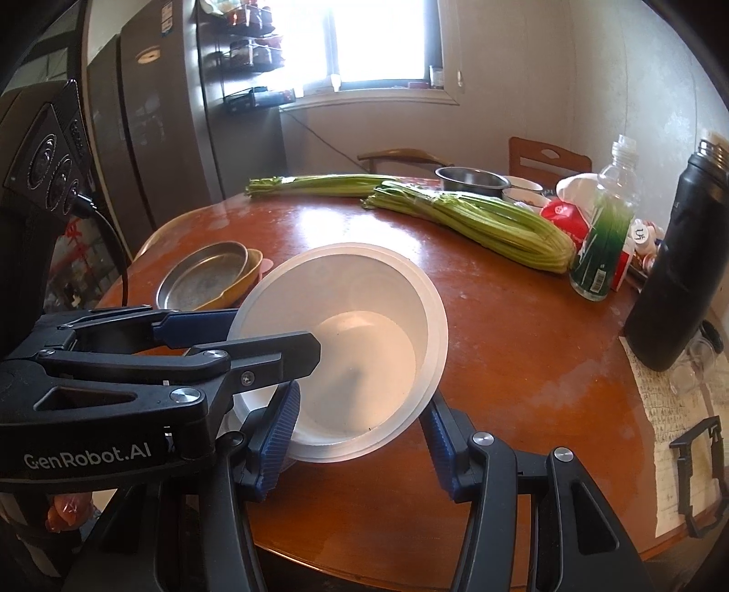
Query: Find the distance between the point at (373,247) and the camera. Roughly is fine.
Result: Somewhere near 5 inches.
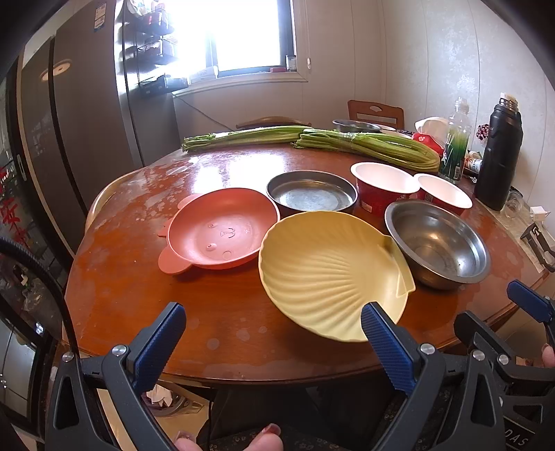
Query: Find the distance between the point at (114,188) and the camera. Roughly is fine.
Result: Somewhere near 23 inches.
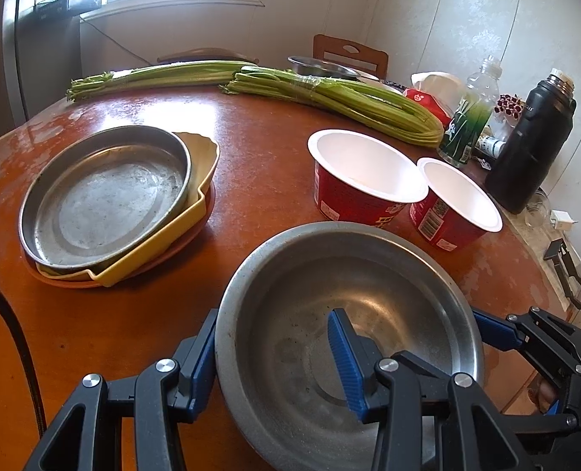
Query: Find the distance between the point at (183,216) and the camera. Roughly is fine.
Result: Somewhere near 5 inches.
